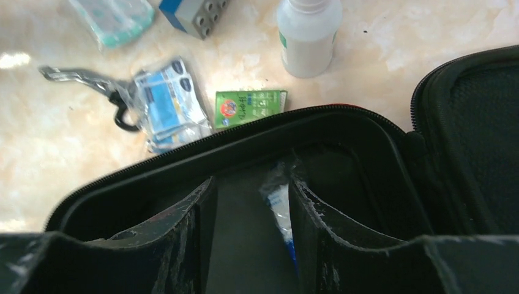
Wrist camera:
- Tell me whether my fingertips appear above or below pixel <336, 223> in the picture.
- above
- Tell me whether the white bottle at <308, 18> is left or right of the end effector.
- right
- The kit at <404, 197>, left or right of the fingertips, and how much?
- right 8.7 centimetres
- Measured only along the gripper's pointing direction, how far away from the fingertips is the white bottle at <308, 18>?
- 9.2 centimetres
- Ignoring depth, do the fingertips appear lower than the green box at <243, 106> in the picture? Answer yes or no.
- yes
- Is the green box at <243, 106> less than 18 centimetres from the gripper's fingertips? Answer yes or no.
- yes
